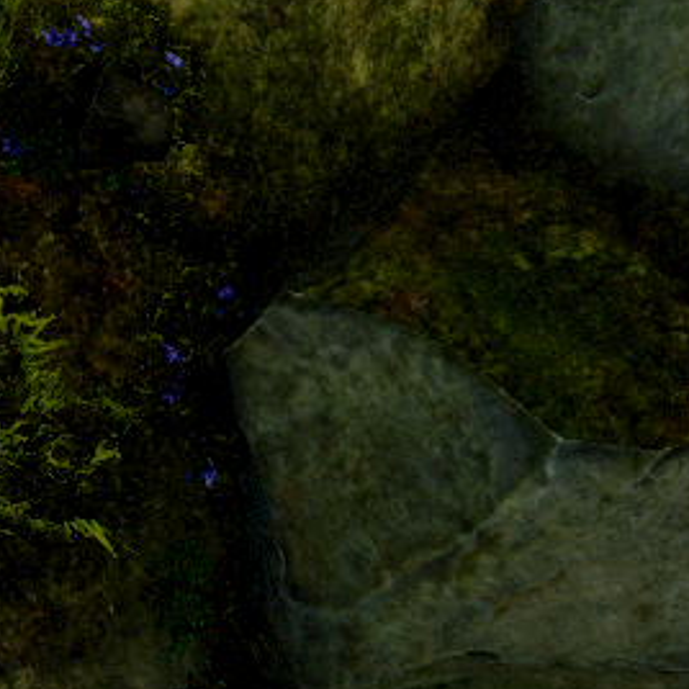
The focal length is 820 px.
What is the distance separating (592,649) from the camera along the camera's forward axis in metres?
5.03

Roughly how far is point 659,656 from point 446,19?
14.2ft

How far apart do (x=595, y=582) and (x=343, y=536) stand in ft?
4.72

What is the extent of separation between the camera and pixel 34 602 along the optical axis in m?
4.22

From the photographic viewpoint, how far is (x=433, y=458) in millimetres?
4690

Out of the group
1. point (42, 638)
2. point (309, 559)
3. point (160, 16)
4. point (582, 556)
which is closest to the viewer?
point (42, 638)

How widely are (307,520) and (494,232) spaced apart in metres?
2.10

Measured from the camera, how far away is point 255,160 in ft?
17.9

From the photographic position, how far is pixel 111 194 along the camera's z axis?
4750 millimetres

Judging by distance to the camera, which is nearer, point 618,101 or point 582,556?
point 582,556

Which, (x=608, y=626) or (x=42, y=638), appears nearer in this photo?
(x=42, y=638)

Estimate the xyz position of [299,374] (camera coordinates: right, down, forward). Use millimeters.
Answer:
(-294, 189, 4942)

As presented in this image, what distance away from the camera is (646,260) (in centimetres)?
512

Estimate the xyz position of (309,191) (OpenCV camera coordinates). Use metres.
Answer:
(-0.27, -1.03, 5.73)

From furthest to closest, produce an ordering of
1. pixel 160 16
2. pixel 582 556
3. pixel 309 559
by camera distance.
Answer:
pixel 309 559 → pixel 160 16 → pixel 582 556

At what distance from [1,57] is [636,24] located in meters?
3.71

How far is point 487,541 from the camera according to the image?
4649 mm

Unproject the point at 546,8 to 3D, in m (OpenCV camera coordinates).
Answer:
(1.28, -2.20, 5.87)

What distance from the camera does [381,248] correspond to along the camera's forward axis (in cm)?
494

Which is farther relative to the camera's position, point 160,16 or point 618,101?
point 618,101

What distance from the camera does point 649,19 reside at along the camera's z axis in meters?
5.30

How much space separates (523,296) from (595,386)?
738 mm

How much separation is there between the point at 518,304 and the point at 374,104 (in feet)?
6.50
